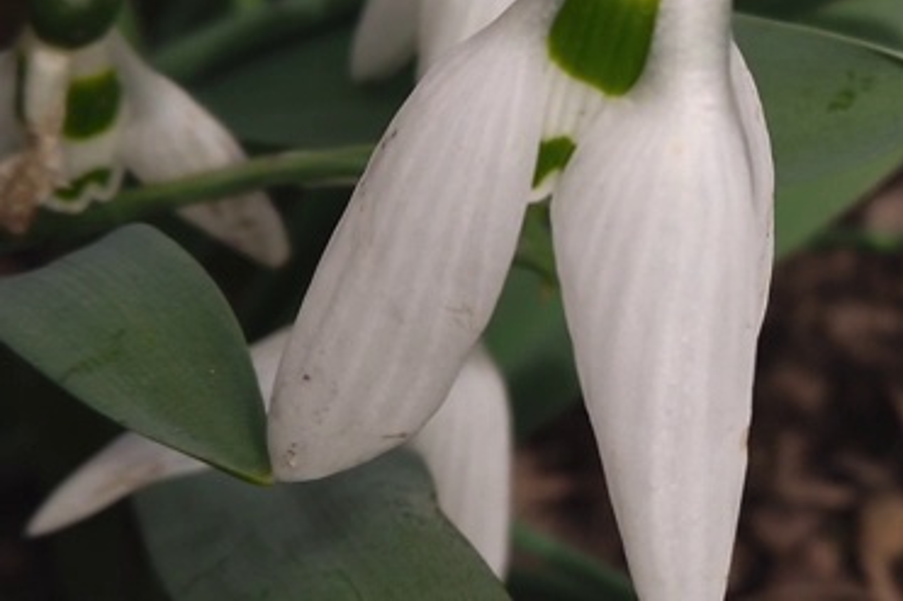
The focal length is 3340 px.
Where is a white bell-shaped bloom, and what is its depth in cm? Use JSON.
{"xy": [441, 448], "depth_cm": 17.0}
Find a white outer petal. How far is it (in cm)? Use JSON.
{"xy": [412, 259], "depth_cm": 13.9}
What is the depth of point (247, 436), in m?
0.146
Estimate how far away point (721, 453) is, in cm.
13.9
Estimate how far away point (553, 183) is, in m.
0.143
